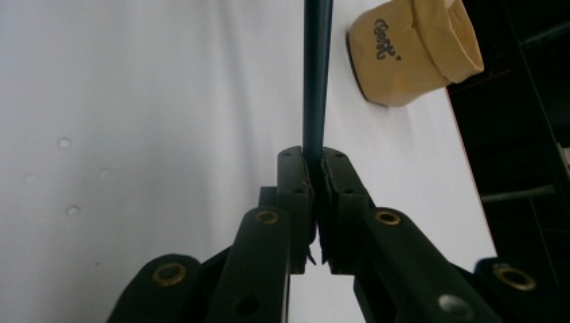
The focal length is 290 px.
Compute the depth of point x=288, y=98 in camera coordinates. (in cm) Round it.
approx. 18 cm
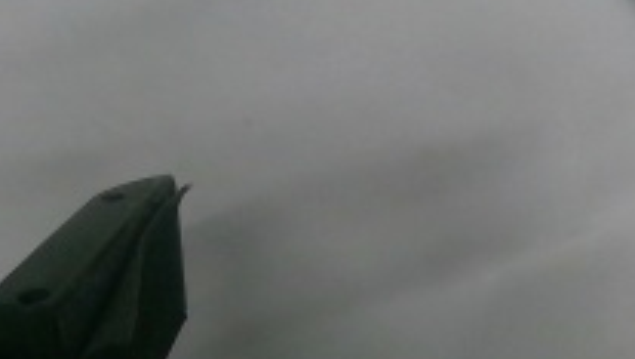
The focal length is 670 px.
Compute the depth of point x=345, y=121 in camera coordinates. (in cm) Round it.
approx. 12 cm
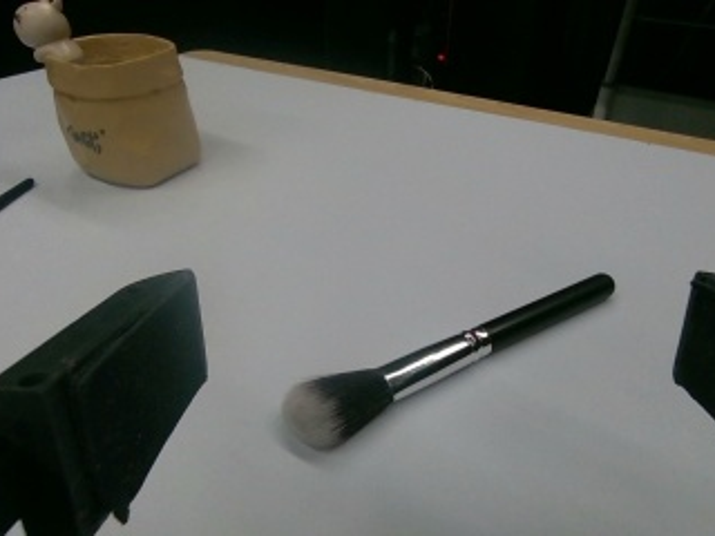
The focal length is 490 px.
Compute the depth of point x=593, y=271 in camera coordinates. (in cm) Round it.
approx. 23 cm
